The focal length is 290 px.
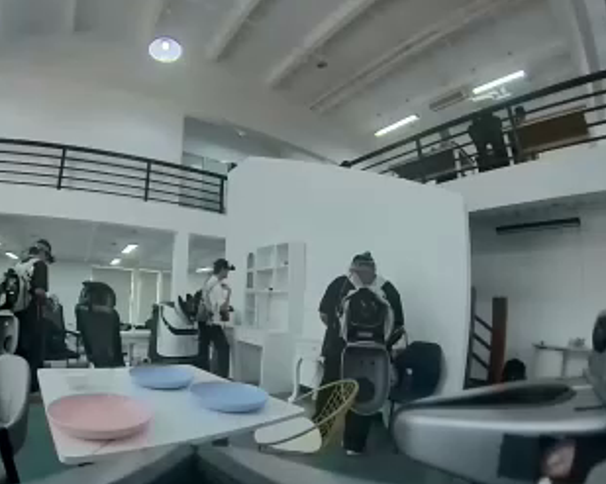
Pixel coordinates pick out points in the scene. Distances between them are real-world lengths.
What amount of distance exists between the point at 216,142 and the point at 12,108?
451.6 cm

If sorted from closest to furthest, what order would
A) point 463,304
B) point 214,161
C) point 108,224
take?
point 463,304 → point 108,224 → point 214,161

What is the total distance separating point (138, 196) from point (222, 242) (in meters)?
1.780

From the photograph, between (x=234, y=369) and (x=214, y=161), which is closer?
(x=234, y=369)

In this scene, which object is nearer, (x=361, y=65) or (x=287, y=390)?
(x=287, y=390)

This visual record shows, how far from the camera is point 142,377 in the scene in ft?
2.799

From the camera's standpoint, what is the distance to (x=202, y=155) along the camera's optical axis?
7.397 meters

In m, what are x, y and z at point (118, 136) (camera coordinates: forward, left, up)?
(4.487, 3.043, 2.029)

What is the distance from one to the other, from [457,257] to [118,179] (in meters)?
4.791

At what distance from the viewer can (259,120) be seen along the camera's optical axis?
650.7 centimetres

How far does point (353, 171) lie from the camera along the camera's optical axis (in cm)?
346.2

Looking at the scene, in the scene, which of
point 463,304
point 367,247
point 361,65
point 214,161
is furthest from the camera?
point 214,161

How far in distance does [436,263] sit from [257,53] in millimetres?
5518

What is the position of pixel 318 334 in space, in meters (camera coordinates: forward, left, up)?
(3.360, -0.211, -1.029)

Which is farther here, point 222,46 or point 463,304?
point 222,46

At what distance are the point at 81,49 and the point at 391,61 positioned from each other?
5.934m

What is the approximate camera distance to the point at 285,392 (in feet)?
10.560

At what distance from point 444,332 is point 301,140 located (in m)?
5.778

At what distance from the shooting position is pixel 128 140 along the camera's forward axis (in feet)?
15.089

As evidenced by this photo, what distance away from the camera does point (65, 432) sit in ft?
1.208

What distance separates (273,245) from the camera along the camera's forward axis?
3867 millimetres

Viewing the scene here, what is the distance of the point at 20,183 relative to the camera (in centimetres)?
318.2

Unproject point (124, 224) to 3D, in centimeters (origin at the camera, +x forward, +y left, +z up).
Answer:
(413.4, 275.5, 37.9)
